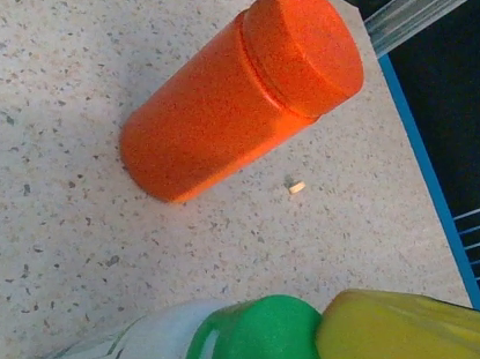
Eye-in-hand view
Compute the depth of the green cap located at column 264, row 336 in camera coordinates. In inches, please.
3.8 in
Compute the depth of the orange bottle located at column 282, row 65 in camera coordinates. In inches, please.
6.1 in
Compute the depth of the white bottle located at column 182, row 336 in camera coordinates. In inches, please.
4.3 in
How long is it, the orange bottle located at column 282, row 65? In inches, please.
4.6 in
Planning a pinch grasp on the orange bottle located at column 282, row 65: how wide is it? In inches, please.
1.9 in
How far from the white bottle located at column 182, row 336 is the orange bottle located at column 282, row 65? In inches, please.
3.9 in
